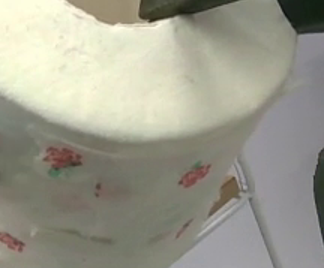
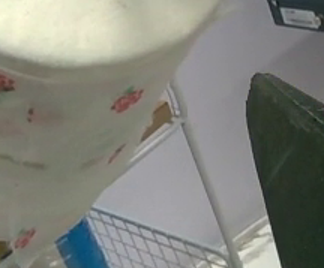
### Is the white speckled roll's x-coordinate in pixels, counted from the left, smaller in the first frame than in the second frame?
No

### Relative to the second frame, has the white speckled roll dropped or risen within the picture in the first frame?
Dropped

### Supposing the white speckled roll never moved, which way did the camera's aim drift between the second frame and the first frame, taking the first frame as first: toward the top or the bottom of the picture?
The bottom

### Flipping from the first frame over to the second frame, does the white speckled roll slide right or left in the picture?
Left

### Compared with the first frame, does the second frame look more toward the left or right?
Right

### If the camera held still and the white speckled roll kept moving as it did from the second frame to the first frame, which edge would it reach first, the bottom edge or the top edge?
The bottom edge

